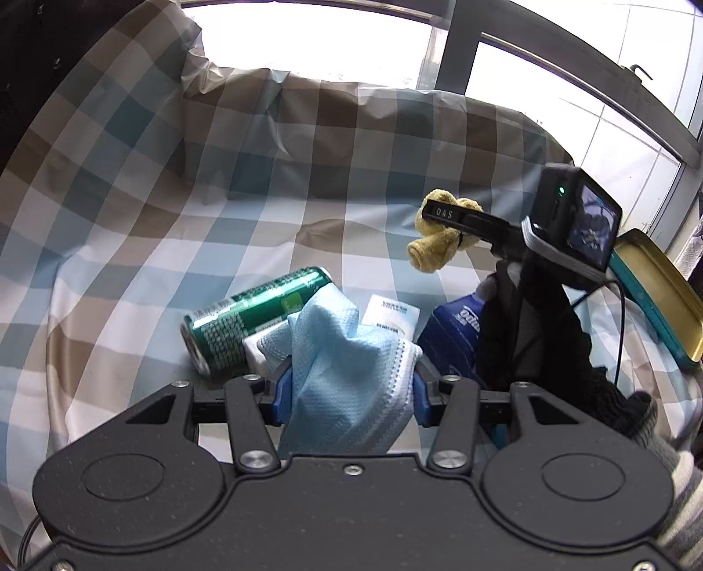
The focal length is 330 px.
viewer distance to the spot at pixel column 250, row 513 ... 4.4 centimeters
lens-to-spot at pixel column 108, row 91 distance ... 30.8 centimeters
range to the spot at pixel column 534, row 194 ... 53.3 centimeters
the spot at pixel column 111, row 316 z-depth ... 27.9 centimeters
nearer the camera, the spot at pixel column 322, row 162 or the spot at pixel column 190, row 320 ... the spot at pixel column 190, row 320
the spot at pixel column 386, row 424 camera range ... 11.2 centimeters
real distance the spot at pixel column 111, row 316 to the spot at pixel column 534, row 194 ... 67.9 centimeters
